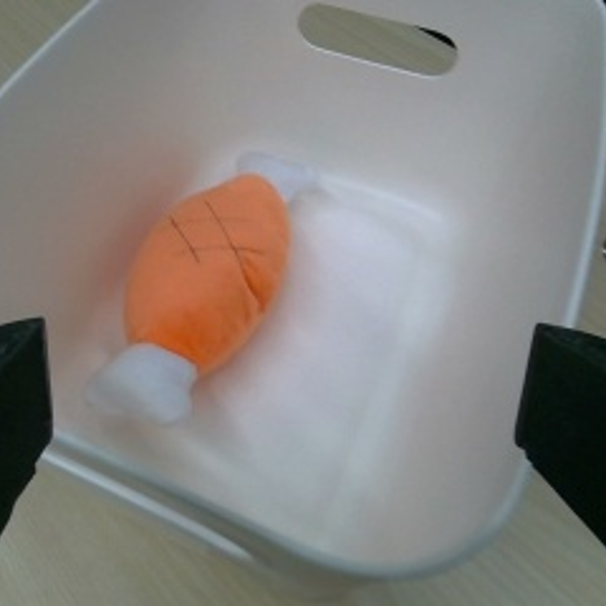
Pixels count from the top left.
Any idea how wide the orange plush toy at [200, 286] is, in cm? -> 7.1cm.
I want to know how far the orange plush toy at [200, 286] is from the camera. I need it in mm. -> 258mm.
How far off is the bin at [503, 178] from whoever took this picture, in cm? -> 28.5cm.
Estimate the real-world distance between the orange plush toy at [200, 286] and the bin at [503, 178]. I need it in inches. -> 6.7in.
